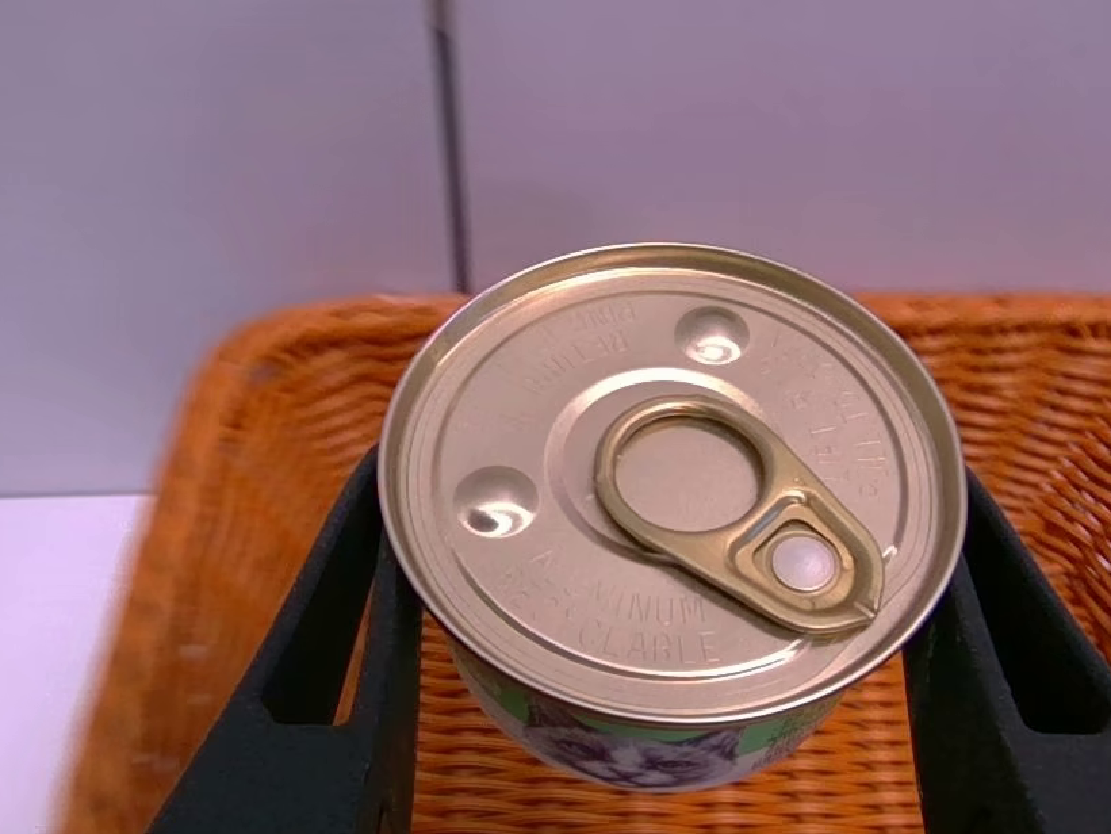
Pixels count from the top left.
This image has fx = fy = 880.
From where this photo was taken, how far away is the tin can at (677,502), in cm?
10.1cm.
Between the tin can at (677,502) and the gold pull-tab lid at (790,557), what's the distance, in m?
0.014m.
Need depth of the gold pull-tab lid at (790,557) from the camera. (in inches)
3.8in.
